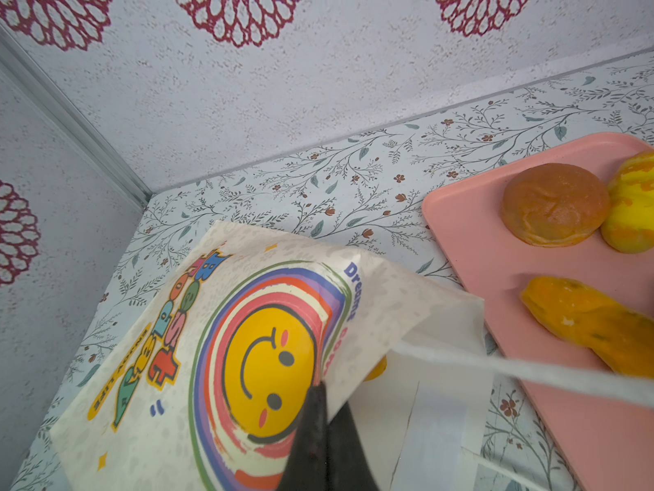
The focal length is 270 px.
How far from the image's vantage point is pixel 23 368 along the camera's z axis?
38.9 centimetres

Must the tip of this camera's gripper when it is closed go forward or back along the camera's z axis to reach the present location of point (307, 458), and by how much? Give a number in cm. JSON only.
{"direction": "back", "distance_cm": 2.9}

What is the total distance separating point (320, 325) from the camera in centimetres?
10.7

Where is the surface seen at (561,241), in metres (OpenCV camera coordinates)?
(0.240, -0.004, 0.284)

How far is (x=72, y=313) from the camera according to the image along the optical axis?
462 millimetres

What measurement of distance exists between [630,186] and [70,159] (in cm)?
81.6

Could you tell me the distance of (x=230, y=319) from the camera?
133 millimetres

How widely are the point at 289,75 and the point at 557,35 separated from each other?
1.493ft

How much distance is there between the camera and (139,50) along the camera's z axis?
43.9 cm

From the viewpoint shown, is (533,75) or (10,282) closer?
(10,282)

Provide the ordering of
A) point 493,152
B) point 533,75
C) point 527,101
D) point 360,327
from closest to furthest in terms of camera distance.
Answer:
1. point 360,327
2. point 493,152
3. point 527,101
4. point 533,75

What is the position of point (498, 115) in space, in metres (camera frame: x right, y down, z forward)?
(0.279, -0.198, 0.449)

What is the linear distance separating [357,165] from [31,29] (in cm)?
53.2

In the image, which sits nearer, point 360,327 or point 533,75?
point 360,327

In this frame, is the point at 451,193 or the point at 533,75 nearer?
the point at 451,193

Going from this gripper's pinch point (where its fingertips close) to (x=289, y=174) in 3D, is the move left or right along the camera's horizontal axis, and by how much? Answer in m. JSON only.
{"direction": "left", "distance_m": 0.068}

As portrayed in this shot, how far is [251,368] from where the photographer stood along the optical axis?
10.9 centimetres

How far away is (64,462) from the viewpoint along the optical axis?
0.180 metres

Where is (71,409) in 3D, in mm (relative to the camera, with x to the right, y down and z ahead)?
(-189, 114, 203)

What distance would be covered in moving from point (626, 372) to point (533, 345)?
0.057 m

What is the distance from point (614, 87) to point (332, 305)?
577 millimetres

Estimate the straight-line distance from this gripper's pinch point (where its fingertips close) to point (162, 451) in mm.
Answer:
90

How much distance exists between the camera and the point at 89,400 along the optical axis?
0.650 feet

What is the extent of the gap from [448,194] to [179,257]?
42.2cm

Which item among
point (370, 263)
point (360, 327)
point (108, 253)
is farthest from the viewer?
point (108, 253)

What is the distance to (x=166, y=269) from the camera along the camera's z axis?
0.443 m

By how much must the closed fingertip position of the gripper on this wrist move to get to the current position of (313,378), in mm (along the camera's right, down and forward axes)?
(-3, -7, 2)
